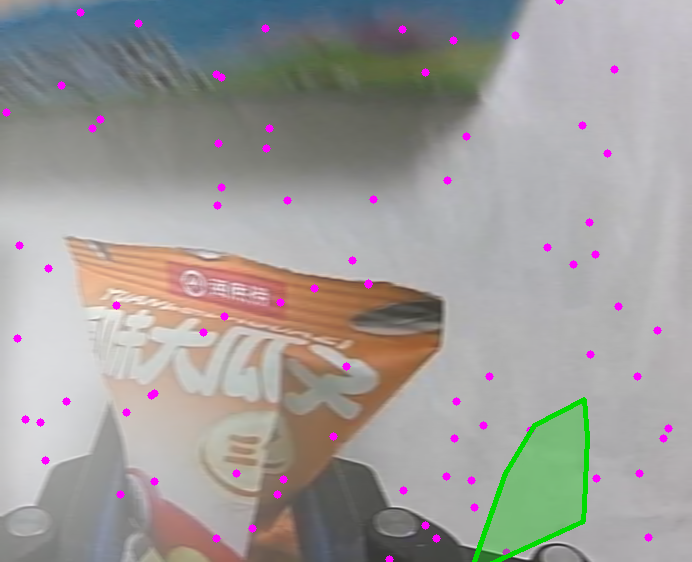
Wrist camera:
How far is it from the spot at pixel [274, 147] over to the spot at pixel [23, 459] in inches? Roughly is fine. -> around 7 inches
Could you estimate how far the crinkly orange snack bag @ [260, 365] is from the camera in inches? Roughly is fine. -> around 3 inches
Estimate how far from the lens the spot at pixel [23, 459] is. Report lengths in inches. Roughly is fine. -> around 8 inches
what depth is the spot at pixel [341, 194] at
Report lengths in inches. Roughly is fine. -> around 8 inches
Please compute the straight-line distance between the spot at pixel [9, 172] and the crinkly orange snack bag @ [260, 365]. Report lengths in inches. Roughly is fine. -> around 8 inches
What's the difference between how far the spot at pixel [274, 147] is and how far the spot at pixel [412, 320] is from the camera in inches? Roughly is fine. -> around 5 inches
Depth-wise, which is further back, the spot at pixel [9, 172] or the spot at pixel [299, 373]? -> the spot at pixel [9, 172]
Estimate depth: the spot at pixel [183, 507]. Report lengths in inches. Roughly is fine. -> around 3 inches
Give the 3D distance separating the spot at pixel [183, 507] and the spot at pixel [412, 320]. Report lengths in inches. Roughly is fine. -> around 2 inches
